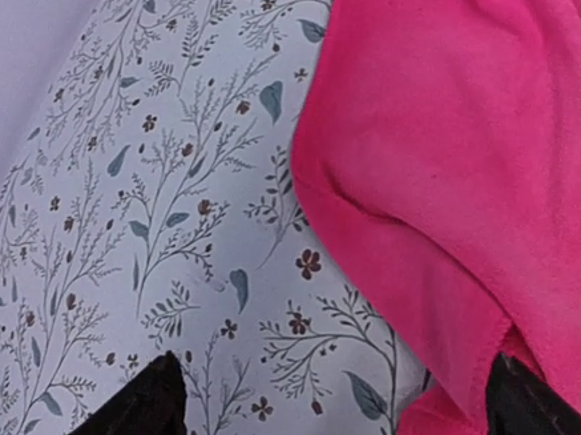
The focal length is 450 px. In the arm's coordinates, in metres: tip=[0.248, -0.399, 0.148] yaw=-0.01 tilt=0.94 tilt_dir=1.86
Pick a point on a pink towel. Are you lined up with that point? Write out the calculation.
Pink towel: pixel (458, 161)
Where the gripper would land, going straight down: (434, 362)
Gap right in the picture ≈ 0.018 m
Gap up in the picture ≈ 0.105 m
Picture right, in the arm's axes = (cos(yaw), sin(yaw)) = (cos(-0.01), sin(-0.01)) = (1.000, -0.010)
Picture up, in the arm's axes = (-sin(yaw), cos(yaw)) = (0.010, 1.000)
Move = gap right * picture right + gap up * picture up = 0.018 * (1.000, -0.010) + 0.105 * (0.010, 1.000) = (0.019, 0.105) m
Target = tip + move = (0.248, -0.399) + (0.019, 0.105) = (0.267, -0.294) m
Distance to move = sqrt(0.019^2 + 0.105^2) = 0.107 m
Lined up (within 0.02 m)? 0.107 >= 0.02, so no
